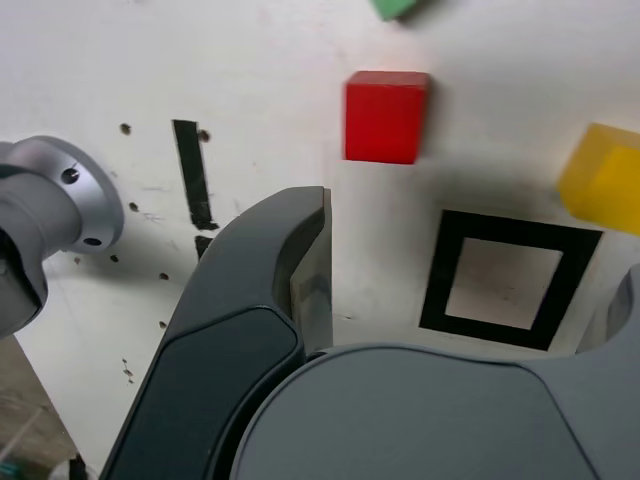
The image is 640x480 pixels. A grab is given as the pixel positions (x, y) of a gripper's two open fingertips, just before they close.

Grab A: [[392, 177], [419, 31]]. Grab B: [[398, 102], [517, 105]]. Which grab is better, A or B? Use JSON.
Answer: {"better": "A", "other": "finger_hits_object"}

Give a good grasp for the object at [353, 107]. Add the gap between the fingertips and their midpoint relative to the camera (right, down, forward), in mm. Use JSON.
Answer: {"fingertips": [[334, 109], [444, 112]], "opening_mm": 61, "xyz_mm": [40, -73, 220]}

